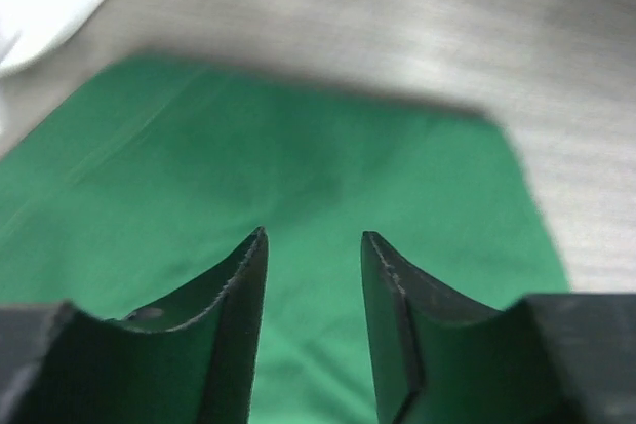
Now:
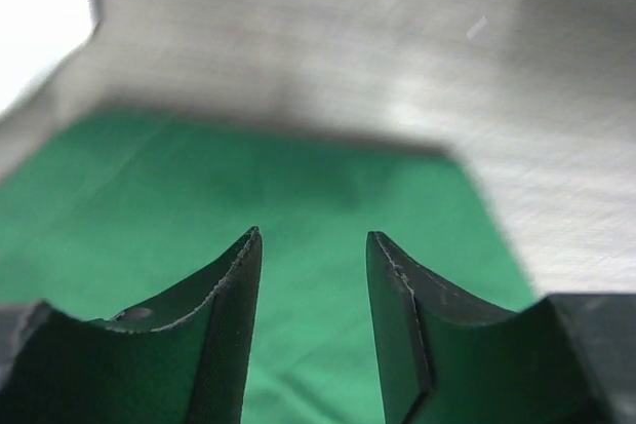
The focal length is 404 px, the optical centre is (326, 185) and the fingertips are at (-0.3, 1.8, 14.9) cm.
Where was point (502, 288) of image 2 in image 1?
[529, 264]
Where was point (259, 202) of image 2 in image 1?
[287, 162]
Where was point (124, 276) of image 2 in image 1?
[152, 236]
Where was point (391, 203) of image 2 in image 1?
[422, 167]
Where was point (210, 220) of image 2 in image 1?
[238, 180]
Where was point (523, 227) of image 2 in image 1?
[557, 198]
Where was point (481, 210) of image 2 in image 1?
[516, 179]
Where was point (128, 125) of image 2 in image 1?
[163, 74]
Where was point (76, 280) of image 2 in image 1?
[104, 238]
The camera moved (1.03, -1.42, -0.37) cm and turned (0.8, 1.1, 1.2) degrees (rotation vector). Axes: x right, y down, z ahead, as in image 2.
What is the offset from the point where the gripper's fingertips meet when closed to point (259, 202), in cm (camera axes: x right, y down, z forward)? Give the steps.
Same point in image 1: (287, 162)
Lens distortion: small
With the camera's turn undone = (287, 162) rotated by (-0.8, -1.1, -1.2) degrees = (279, 169)
Parallax in y = 169 - 202 = -33 px
Pixels from centre = 169 - 185 = -16 px
Depth = (focal length * move down - pixels from centre * move ahead) / parallax = (404 * (-1.42) - (-16) * (-0.37)) / (-33) = (-573.68 - 5.92) / (-33) = -579.6 / (-33) = 17.6 cm
Right of the camera = (x - centre x) * depth / focal length = (259 - 326) * 17.6 / 404 = -2.9 cm
Down from the camera = (y - centre y) * depth / focal length = (202 - 185) * 17.6 / 404 = 0.7 cm
From the fingertips = (right, down, depth) - fingertips = (-2.9, 0.7, 17.6) - (-0.3, 1.8, 14.9) = (-2.6, -1.1, 2.7) cm
Between the fingers? no
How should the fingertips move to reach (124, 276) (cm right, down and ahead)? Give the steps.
Same point in image 1: (152, 236)
Lens distortion: small
With the camera's turn undone = (152, 236) rotated by (-0.8, -1.1, -1.2) degrees = (144, 246)
Parallax in y = 246 - 276 = -30 px
Pixels from centre = 246 - 185 = 61 px
Depth = (focal length * move down - pixels from centre * move ahead) / parallax = (404 * (-1.42) - 61 * (-0.37)) / (-30) = (-573.68 - (-22.57)) / (-30) = -551.11 / (-30) = 18.4 cm
Right of the camera = (x - centre x) * depth / focal length = (124 - 326) * 18.4 / 404 = -9.2 cm
Down from the camera = (y - centre y) * depth / focal length = (276 - 185) * 18.4 / 404 = 4.1 cm
From the fingertips = (right, down, depth) - fingertips = (-9.2, 4.1, 18.4) - (-0.3, 1.8, 14.9) = (-8.9, 2.3, 3.5) cm
Between the fingers? no
